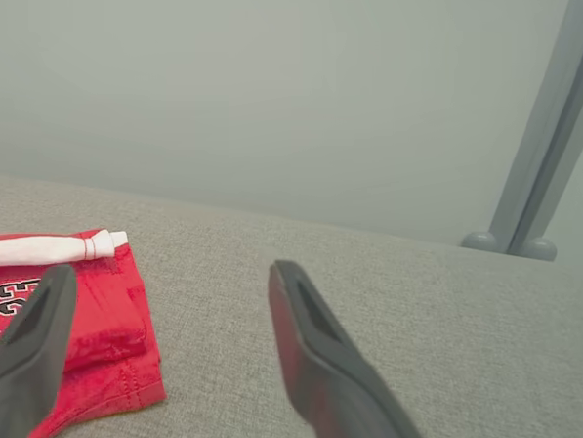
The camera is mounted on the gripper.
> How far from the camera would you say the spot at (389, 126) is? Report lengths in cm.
65.3 cm
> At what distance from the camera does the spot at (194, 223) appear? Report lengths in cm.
38.2 cm
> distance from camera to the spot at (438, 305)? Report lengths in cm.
32.0 cm
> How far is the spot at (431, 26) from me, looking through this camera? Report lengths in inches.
23.7 in
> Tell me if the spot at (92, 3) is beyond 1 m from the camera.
no
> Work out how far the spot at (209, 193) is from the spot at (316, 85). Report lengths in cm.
21.4 cm
